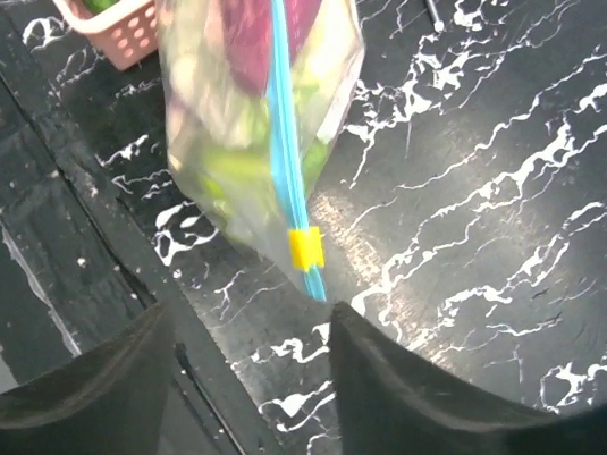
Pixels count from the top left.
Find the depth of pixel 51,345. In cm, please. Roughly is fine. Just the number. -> 37
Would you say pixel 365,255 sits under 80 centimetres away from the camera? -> Yes.
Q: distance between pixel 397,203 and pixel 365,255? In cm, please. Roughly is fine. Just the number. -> 5
